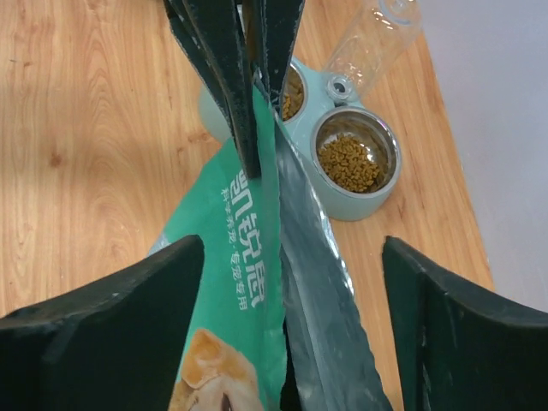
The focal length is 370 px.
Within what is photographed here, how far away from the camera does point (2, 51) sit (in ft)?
1.546

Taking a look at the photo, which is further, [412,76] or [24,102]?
[412,76]

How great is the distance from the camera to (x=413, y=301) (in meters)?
0.102

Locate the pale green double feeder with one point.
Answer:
(354,210)

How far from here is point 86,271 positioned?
430 mm

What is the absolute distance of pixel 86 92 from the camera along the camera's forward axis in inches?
18.98

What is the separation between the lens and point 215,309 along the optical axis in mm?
192

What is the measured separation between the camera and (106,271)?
43.4 centimetres

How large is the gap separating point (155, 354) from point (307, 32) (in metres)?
0.587

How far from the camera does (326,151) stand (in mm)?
517

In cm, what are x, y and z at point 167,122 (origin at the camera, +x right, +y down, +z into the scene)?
(-13.9, -11.1, 49.7)

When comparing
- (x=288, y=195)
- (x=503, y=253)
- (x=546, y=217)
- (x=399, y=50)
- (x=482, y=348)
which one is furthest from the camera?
(x=503, y=253)

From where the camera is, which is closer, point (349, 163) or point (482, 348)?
point (482, 348)

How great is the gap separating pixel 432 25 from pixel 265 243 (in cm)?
64.9

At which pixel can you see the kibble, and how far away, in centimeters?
(350, 162), 51.7 centimeters

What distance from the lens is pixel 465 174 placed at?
0.587 metres

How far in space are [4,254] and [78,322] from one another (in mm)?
425

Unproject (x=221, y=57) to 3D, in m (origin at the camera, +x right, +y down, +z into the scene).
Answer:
(-0.017, -0.049, 0.124)

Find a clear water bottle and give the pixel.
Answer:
[371, 34]

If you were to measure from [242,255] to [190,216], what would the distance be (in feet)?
0.162
